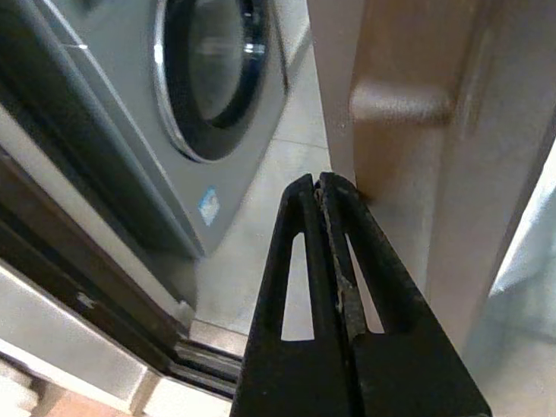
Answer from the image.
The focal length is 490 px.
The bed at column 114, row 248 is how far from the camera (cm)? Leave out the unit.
not found
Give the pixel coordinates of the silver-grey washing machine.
column 163, row 83
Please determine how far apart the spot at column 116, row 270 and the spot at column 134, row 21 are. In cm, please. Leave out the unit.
43.5
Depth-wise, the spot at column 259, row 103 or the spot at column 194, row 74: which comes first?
spot at column 194, row 74
